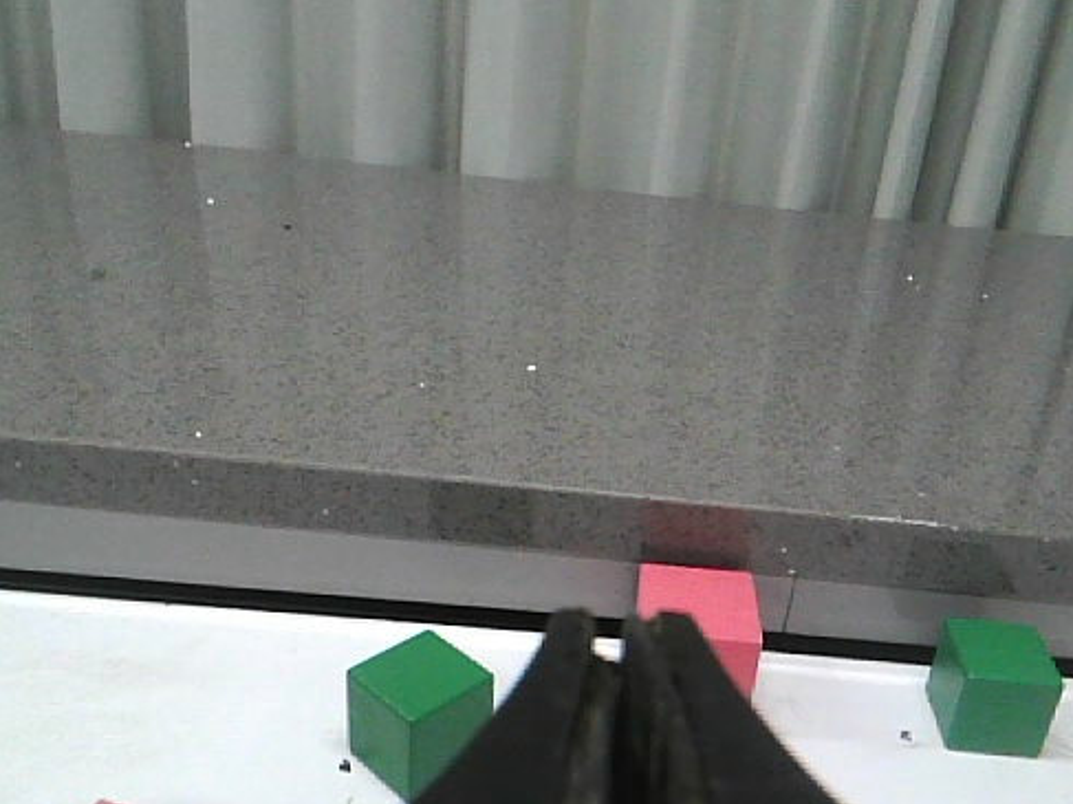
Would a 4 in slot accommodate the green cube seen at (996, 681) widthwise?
Yes.
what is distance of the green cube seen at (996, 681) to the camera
20.9 in.
